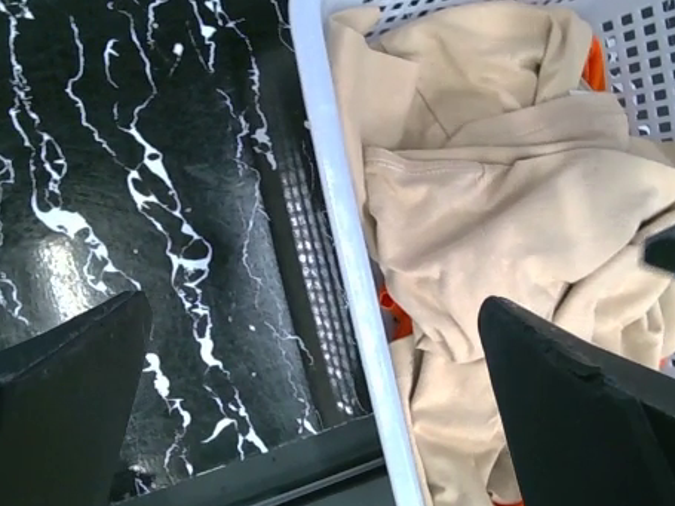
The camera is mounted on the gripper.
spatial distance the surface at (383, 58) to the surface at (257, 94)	83 millimetres
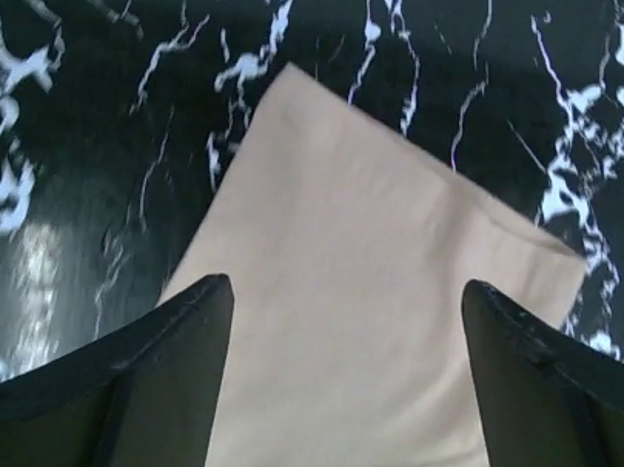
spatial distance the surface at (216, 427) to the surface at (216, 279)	148 millimetres
